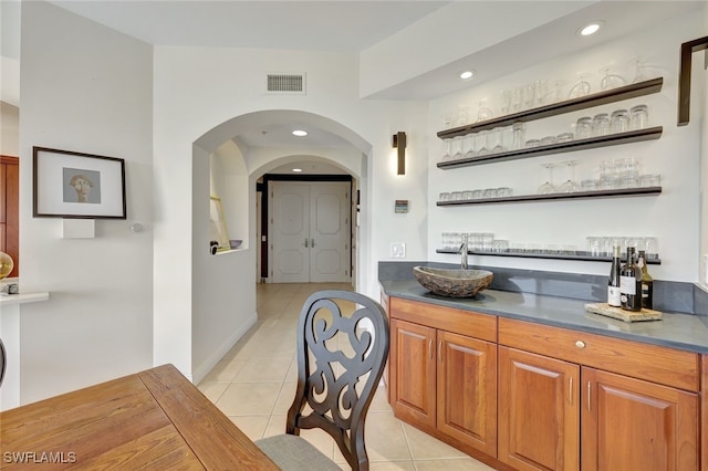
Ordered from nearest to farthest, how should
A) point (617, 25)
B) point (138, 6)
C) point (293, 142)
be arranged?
point (617, 25) → point (138, 6) → point (293, 142)

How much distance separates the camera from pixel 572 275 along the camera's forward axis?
1857mm

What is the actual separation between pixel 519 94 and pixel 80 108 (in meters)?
2.97

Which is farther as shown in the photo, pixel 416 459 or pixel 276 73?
pixel 276 73

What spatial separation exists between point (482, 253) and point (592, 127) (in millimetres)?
991

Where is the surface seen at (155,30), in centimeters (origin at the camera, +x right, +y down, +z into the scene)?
(-144, -149, 222)

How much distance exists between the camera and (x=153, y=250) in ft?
7.89

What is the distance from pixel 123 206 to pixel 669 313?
3422 mm

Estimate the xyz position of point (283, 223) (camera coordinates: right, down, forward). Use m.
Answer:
(-1.72, -0.28, 7.45)

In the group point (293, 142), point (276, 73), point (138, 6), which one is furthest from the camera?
point (293, 142)

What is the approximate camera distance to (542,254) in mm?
1938

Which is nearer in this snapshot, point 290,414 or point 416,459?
point 290,414

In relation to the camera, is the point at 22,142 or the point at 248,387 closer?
the point at 22,142

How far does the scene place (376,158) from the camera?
8.34 ft

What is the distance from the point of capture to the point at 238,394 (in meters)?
2.42

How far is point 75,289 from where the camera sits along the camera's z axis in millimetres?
2062

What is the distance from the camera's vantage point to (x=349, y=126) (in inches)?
99.8

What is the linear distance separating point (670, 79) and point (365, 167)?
279 cm

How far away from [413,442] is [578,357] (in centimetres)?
110

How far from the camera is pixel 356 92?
2523 millimetres

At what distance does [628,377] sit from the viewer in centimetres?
124

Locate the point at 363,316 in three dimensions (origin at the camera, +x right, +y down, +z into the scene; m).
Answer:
(0.03, 0.29, 1.09)

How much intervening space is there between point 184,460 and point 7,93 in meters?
2.71
